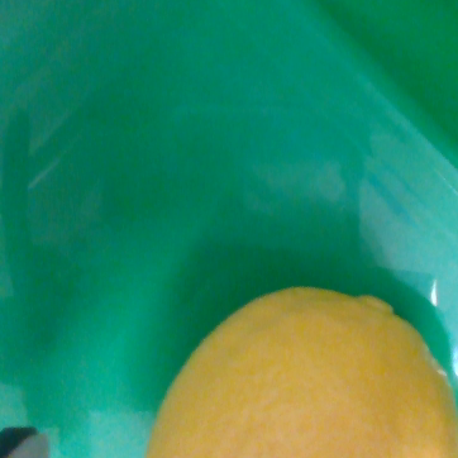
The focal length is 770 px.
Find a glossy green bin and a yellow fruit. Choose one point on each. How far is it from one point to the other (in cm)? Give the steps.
Glossy green bin: pixel (204, 81), depth ≈ 16.1 cm
Yellow fruit: pixel (310, 372), depth ≈ 12.1 cm
Gap across the image ≈ 5.4 cm
Depth gap = 16.1 − 12.1 = 4.0 cm
Total distance = √(gap across the image² + depth gap²) = √(5.4² + 4.0²) = 6.7 cm
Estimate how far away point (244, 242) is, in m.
0.16
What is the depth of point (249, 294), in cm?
16.4
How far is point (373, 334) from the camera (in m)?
0.13
